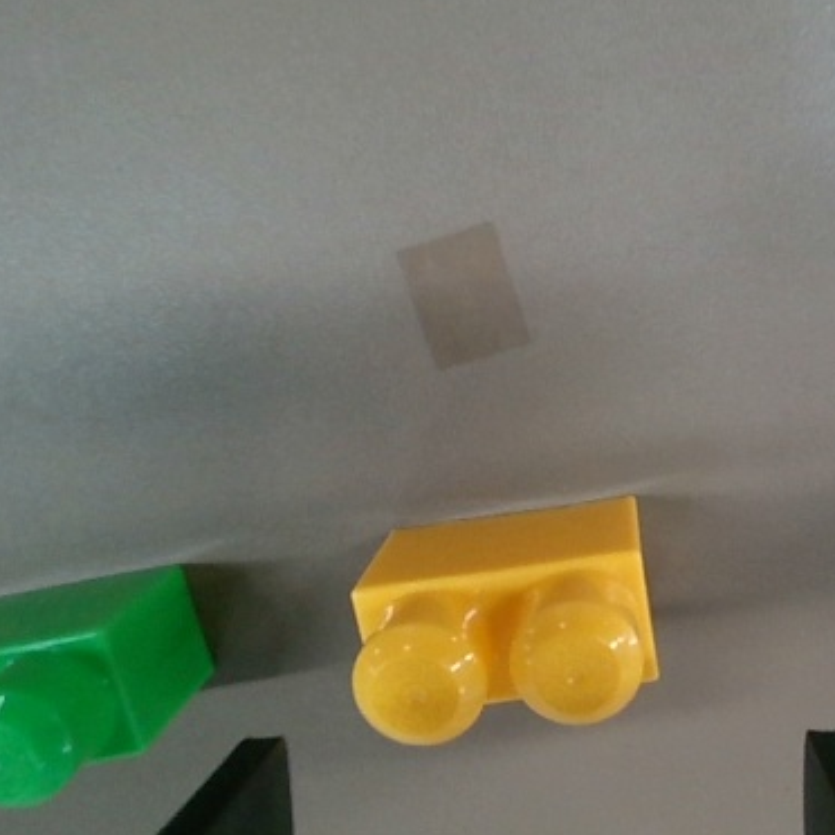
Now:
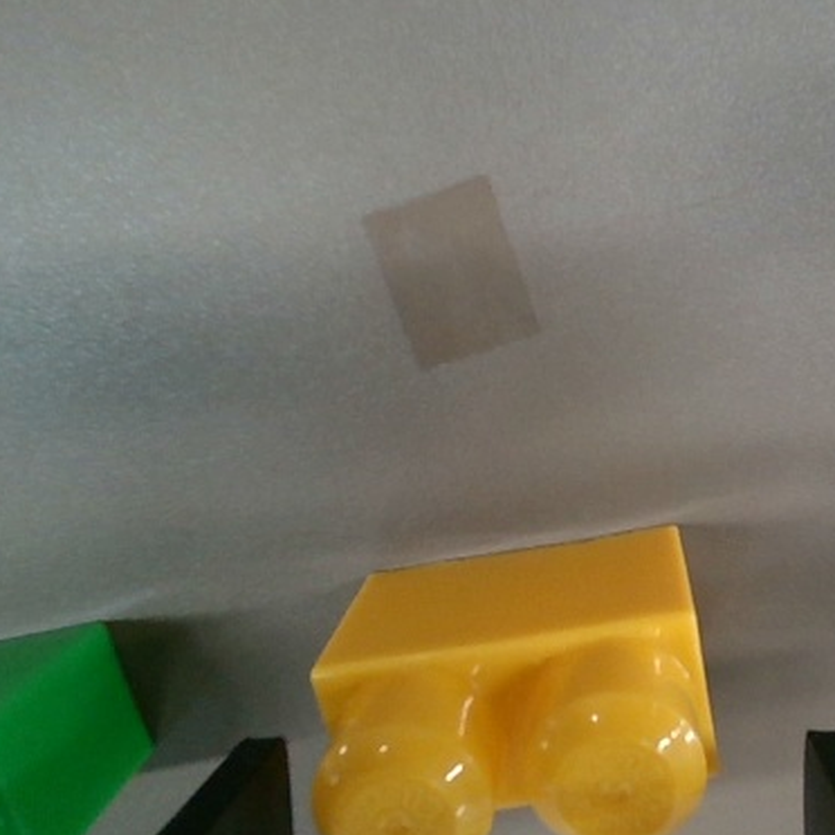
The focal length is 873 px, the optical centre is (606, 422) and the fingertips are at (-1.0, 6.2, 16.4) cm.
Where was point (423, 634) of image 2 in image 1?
[435, 568]
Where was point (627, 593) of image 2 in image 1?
[591, 539]
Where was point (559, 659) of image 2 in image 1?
[538, 585]
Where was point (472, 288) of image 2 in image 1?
[479, 307]
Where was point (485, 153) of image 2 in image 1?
[492, 206]
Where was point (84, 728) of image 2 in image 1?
[167, 645]
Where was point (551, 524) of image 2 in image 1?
[536, 493]
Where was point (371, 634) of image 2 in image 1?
[395, 568]
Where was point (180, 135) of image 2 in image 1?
[259, 187]
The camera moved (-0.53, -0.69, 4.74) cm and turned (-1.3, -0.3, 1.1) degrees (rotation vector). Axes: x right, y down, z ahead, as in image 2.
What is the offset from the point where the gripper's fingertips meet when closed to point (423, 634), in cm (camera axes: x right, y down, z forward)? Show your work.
In image 1: (435, 568)
Lens distortion: small
Without the rotation = (435, 568) rotated by (1.3, 0.3, -1.1) degrees = (443, 551)
Shift in y = 551 - 634 = -83 px
Pixels from centre = 551 - 422 = 129 px
Depth = (focal length * move down - pixels from centre * move ahead) / shift = (873 * (-0.69) - 129 * 4.74) / (-83) = (-602.37 - 611.46) / (-83) = -1213.83 / (-83) = 14.6 cm
Right of the camera = (x - centre x) * depth / focal length = (423 - 606) * 14.6 / 873 = -3.1 cm
Down from the camera = (y - centre y) * depth / focal length = (634 - 422) * 14.6 / 873 = 3.5 cm
Offset = (right, down, depth) - fingertips = (-3.1, 3.5, 14.6) - (-1.0, 6.2, 16.4) = (-2.1, -2.7, -1.8) cm
Would the fingertips close on that exact spot? no
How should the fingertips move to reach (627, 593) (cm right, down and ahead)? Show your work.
In image 1: (591, 539)
Lens distortion: small
Without the rotation = (591, 539) rotated by (1.3, 0.3, -1.1) degrees = (598, 519)
Shift in y = 519 - 593 = -74 px
Pixels from centre = 519 - 422 = 97 px
Depth = (focal length * move down - pixels from centre * move ahead) / shift = (873 * (-0.69) - 97 * 4.74) / (-74) = (-602.37 - 459.78) / (-74) = -1062.15 / (-74) = 14.4 cm
Right of the camera = (x - centre x) * depth / focal length = (627 - 606) * 14.4 / 873 = 0.3 cm
Down from the camera = (y - centre y) * depth / focal length = (593 - 422) * 14.4 / 873 = 2.8 cm
Offset = (right, down, depth) - fingertips = (0.3, 2.8, 14.4) - (-1.0, 6.2, 16.4) = (1.3, -3.4, -2.0) cm
Would the fingertips close on that exact spot? no
